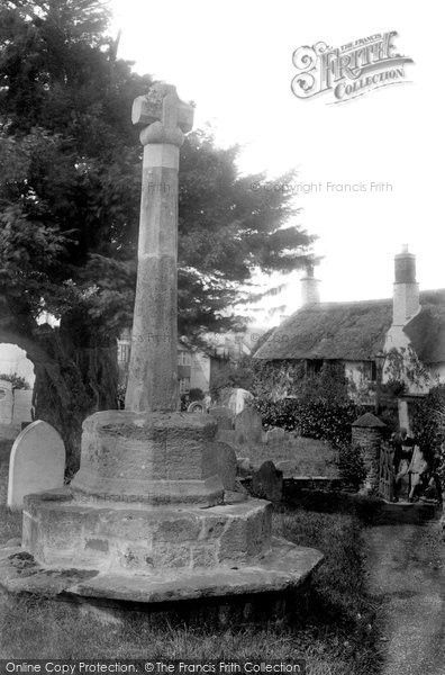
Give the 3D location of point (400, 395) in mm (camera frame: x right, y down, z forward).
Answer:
(5501, 1787, 19719)

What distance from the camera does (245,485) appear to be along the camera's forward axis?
37.5 feet

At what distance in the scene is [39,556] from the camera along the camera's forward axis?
512cm

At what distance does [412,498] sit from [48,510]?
32.0ft

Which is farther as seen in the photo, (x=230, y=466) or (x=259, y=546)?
(x=230, y=466)

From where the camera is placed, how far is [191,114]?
594 centimetres

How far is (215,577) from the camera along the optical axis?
470 centimetres

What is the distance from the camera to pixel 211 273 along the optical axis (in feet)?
37.0

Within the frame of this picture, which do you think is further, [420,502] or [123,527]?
[420,502]

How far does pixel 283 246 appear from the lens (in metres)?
12.3

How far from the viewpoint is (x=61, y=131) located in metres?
12.3

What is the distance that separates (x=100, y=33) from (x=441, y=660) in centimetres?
1206

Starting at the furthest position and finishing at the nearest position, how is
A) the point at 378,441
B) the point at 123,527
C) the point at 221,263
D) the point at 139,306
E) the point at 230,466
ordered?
the point at 378,441 > the point at 221,263 > the point at 230,466 > the point at 139,306 > the point at 123,527

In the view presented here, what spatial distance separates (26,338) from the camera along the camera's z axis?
1259 cm

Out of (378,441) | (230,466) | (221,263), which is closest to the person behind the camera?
(230,466)

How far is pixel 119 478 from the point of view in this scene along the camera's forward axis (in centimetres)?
521

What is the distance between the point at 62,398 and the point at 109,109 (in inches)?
228

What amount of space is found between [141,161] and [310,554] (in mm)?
8057

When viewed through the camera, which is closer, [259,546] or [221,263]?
[259,546]

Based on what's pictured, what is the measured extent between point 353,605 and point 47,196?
865 centimetres

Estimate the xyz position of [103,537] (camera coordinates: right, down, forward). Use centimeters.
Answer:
(-91, 153, 489)

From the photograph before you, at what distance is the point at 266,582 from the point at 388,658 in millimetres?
1431

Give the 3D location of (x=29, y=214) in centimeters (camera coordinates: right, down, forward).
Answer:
(-335, -214, 1110)
